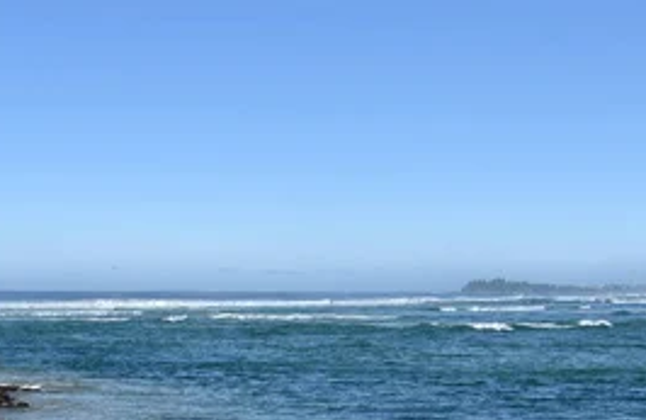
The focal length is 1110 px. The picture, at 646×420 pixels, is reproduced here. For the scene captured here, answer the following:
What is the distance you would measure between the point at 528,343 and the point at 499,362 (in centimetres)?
1554

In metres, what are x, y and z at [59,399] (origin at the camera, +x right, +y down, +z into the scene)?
(-8.49, 6.10, 34.94)

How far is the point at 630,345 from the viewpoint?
63313mm

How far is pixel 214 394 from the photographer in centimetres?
3644

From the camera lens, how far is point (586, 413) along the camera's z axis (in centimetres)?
3174

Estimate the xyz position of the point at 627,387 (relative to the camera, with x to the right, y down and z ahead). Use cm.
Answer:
(1068, 626, 3938)

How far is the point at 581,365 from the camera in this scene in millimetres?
48835

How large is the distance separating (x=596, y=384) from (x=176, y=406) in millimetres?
15964

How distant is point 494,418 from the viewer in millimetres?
30374

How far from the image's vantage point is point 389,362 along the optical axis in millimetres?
50834

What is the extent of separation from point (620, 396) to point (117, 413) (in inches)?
641

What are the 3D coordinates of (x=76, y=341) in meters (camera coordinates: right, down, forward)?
(-14.79, 7.86, 65.35)

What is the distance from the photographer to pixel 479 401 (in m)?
34.7

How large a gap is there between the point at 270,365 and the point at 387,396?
13.6 m

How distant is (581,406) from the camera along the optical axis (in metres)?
33.5

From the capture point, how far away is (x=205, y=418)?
30097 millimetres

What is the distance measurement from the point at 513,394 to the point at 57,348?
30745 millimetres
